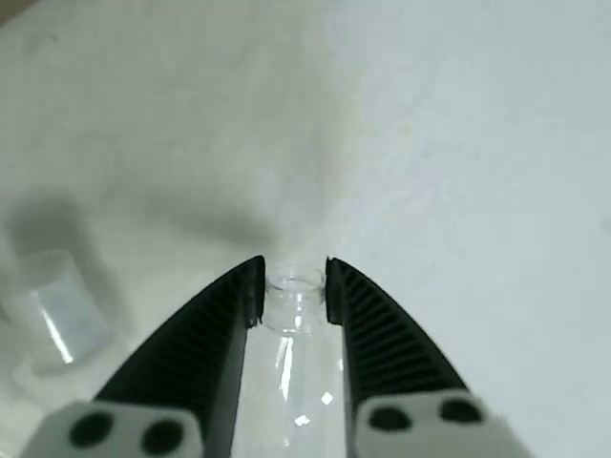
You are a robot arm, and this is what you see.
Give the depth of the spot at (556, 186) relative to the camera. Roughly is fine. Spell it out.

Eighteen centimetres

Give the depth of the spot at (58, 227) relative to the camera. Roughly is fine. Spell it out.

Thirteen centimetres

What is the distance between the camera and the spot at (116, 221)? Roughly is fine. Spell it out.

Thirteen centimetres

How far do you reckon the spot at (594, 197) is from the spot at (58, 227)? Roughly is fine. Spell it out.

Twenty-one centimetres

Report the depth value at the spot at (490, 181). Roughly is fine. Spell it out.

Seventeen centimetres

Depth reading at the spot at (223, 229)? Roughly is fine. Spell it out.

Fifteen centimetres

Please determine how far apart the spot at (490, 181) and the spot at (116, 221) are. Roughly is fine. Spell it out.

Fourteen centimetres

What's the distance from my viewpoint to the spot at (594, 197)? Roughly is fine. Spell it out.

Nineteen centimetres

